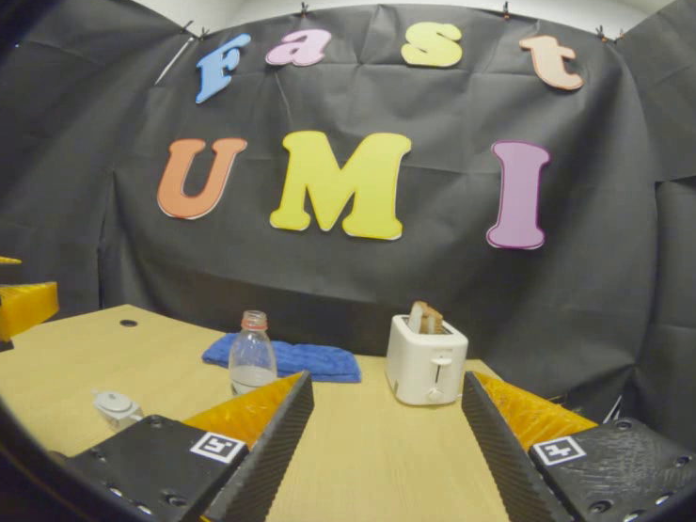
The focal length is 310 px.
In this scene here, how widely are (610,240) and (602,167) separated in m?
0.218

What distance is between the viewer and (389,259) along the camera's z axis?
734 millimetres

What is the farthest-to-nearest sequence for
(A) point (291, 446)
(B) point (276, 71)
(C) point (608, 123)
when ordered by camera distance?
(B) point (276, 71), (C) point (608, 123), (A) point (291, 446)

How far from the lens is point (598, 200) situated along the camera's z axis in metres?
0.534

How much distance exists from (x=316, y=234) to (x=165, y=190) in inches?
24.52

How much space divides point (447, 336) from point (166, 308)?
0.907 m

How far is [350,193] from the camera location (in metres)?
0.754

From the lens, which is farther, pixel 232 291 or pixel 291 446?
pixel 232 291

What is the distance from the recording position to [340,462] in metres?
0.338

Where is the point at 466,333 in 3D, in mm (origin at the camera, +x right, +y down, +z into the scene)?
(301, 219, 721)

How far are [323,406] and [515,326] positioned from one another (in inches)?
20.28

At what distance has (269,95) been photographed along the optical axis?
2.746ft

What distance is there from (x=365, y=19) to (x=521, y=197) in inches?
36.40

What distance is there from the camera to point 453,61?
0.686 metres

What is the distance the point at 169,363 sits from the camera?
1.843 feet

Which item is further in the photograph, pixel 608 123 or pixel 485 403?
pixel 608 123

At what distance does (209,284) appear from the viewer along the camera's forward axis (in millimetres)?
851

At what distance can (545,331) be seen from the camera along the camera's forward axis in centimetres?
61.6

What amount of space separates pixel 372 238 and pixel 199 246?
538mm

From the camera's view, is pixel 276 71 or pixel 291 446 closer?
pixel 291 446

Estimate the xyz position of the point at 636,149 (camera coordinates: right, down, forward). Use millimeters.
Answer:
(752, -332, 462)

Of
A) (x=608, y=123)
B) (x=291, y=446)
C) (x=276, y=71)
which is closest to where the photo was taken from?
(x=291, y=446)

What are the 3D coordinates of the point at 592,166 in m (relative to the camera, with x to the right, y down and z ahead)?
(0.611, -0.267, 0.541)
